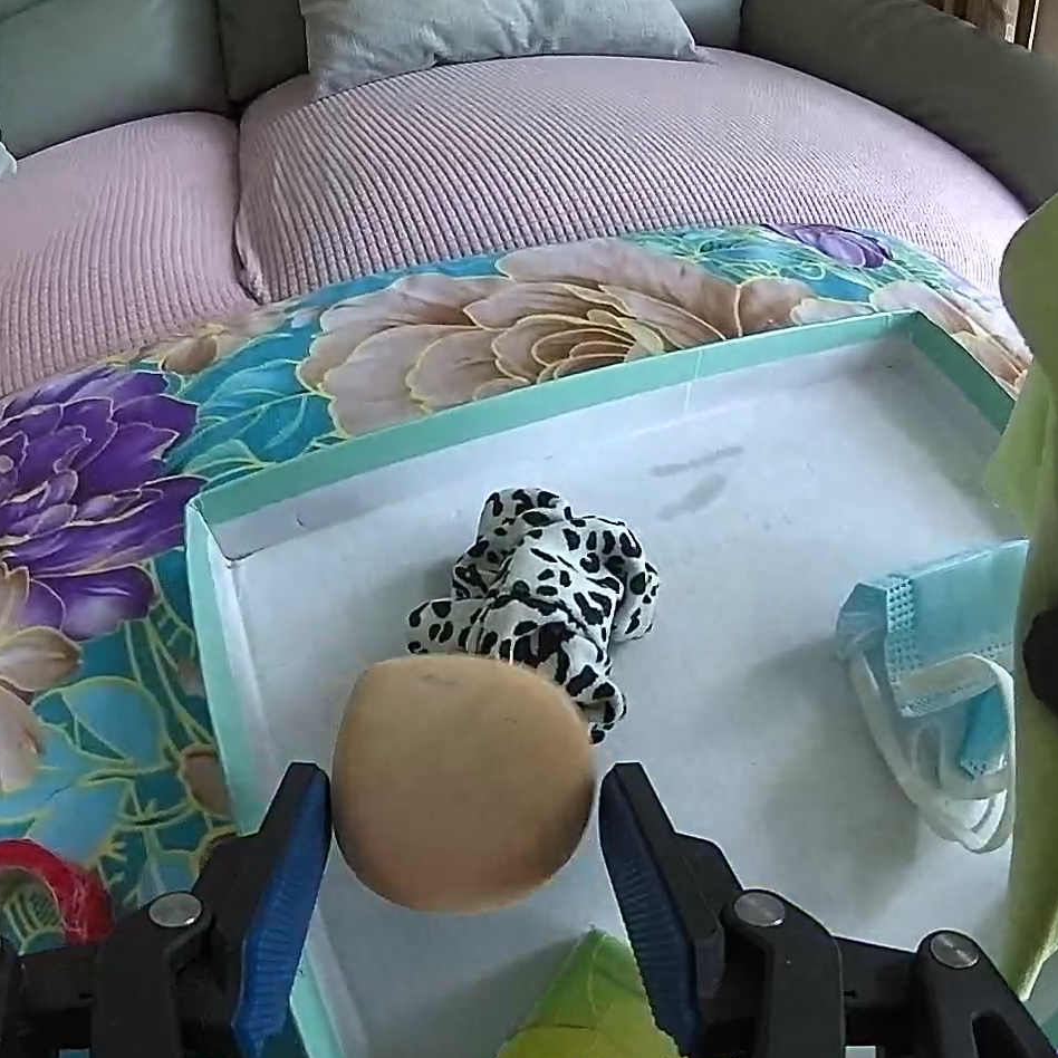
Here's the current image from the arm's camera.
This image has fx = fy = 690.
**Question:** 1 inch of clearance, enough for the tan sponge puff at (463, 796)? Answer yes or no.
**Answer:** no

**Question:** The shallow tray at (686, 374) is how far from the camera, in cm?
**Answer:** 20.9 centimetres

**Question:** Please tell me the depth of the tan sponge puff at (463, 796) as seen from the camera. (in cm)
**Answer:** 10.9 centimetres

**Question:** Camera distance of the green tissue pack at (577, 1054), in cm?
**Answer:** 11.1 centimetres

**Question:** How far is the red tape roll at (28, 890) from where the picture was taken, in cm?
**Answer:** 15.3 centimetres

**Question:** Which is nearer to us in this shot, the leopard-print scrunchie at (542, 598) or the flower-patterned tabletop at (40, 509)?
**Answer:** the leopard-print scrunchie

